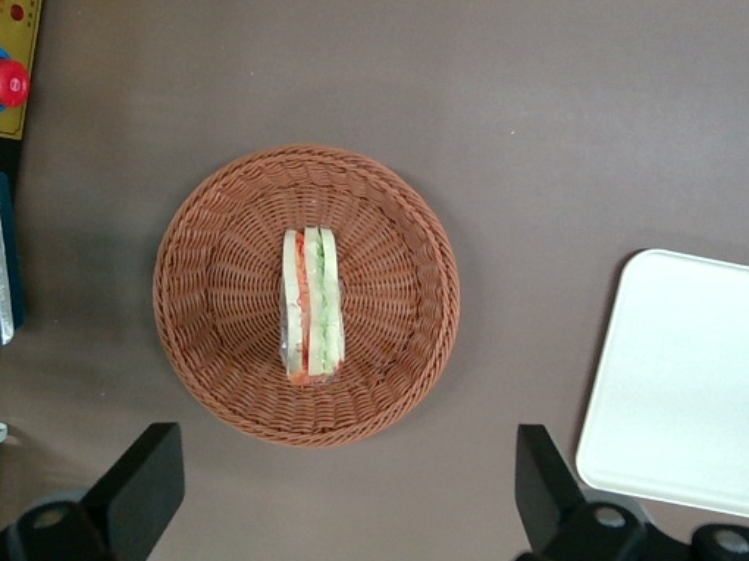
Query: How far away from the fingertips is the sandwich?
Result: 34.9 cm
